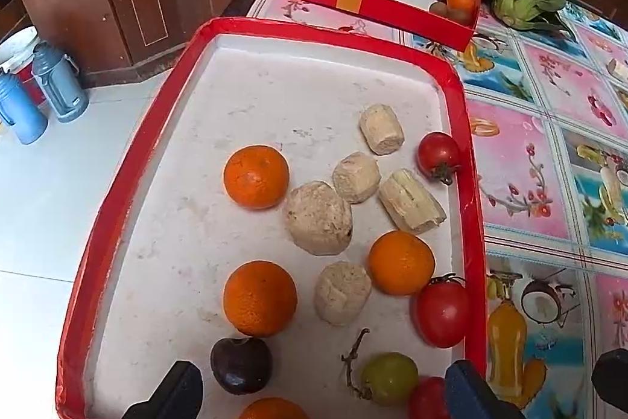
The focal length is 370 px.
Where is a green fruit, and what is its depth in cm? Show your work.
Pixel: (389, 377)
Endpoints: (374, 402), (402, 354)
Apparent size = √((402 - 374)² + (402 - 354)²) = 56 px
Real size ≈ 2.7 cm
Depth = focal length · real size / apparent size = 370 · 2.7 / 56 = 17.8 cm
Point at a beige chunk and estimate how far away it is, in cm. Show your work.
Pixel: (315, 214)
Endpoints: (317, 181), (317, 255)
Apparent size = 255 - 181 = 74 px
Real size ≈ 3.9 cm
Depth = focal length · real size / apparent size = 370 · 3.9 / 74 = 19.5 cm
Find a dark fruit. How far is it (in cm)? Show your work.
Pixel: (242, 363)
Endpoints: (210, 366), (272, 366)
Apparent size = 272 - 210 = 62 px
Real size ≈ 2.8 cm
Depth = focal length · real size / apparent size = 370 · 2.8 / 62 = 16.7 cm
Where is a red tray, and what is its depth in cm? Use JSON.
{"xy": [117, 219], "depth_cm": 18.2}
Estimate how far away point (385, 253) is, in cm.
18.4
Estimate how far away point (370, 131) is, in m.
0.23
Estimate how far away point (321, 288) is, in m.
0.18
